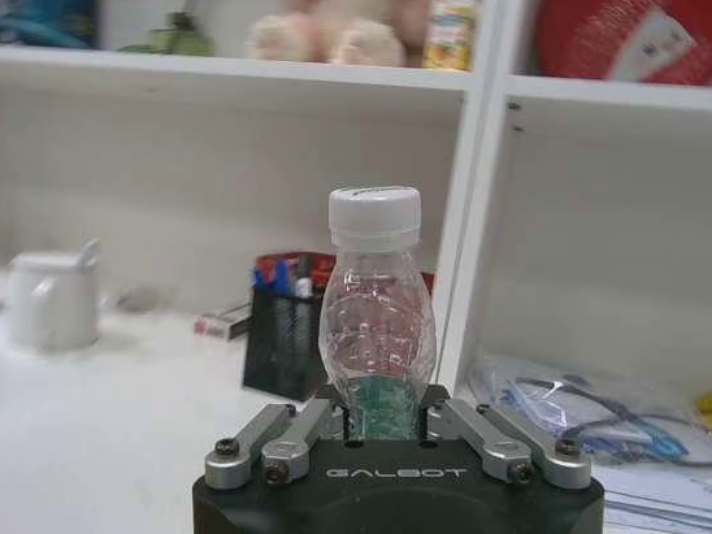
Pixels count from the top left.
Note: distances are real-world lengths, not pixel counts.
[INFO] direct distance pixel (166, 116)–pixel (176, 195): 13.8 cm
[INFO] farther from viewpoint pixel (661, 55) vs pixel (155, 44): Pixel (155, 44)
[INFO] depth order pixel (176, 195) vs pixel (577, 228) - farther: Pixel (176, 195)
[INFO] pixel (393, 89) camera depth: 53.1 cm
[INFO] pixel (577, 228) ↔ pixel (393, 89) distance: 33.3 cm
[INFO] pixel (613, 56) depth (from camera): 59.1 cm
